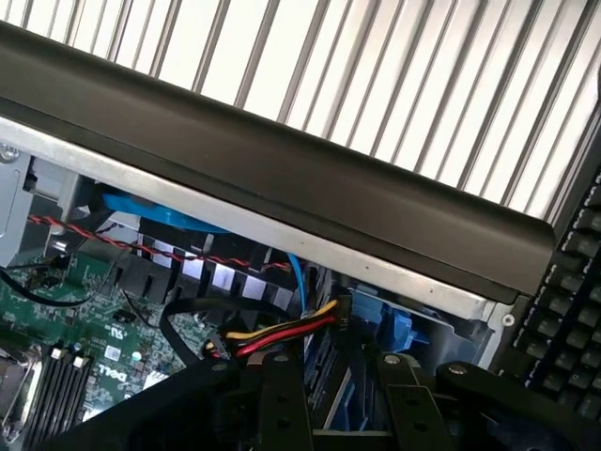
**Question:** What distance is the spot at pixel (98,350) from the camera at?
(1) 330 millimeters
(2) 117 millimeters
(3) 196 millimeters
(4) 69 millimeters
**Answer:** 1

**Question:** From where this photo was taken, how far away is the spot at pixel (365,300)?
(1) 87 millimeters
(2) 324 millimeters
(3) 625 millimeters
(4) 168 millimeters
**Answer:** 4

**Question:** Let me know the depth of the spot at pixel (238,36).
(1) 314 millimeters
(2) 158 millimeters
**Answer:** 1

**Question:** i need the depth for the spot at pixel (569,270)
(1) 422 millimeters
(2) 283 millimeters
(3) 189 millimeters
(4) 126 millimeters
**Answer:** 2

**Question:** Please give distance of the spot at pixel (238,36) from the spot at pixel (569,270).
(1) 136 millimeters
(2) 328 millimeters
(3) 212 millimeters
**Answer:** 2

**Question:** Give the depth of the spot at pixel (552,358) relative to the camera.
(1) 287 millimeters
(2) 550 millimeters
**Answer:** 1

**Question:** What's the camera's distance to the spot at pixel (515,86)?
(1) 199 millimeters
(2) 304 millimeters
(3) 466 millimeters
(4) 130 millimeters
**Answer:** 2

